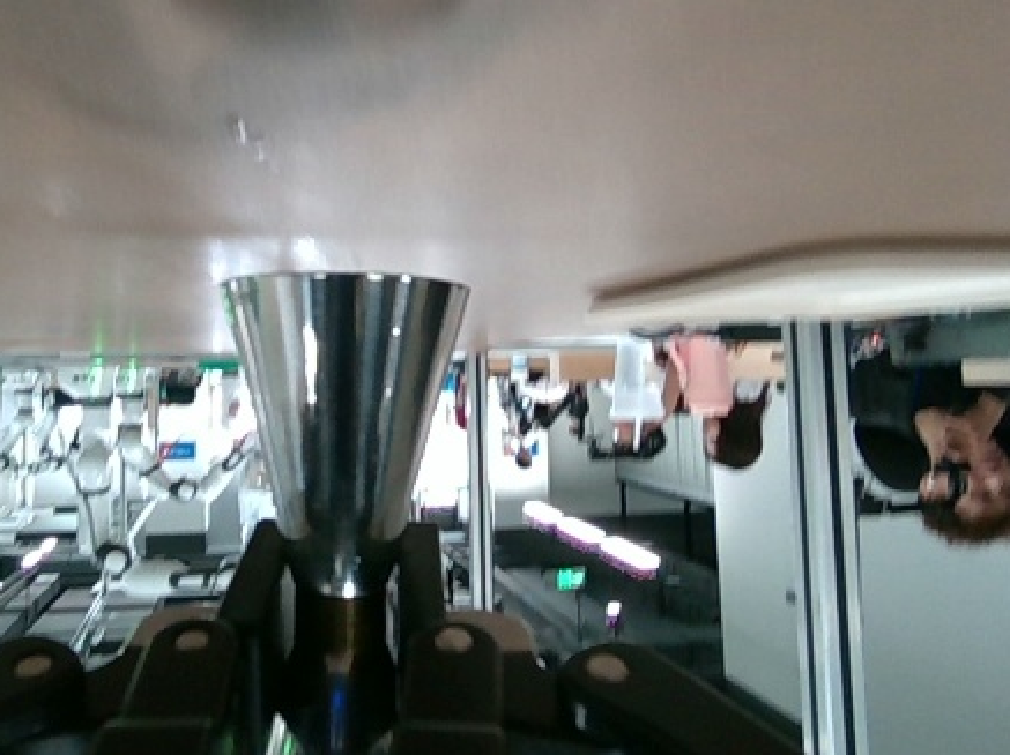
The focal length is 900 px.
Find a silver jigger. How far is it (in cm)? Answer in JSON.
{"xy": [343, 352], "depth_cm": 12.9}
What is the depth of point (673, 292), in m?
0.501
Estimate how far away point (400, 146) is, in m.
0.209
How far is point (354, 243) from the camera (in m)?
0.356
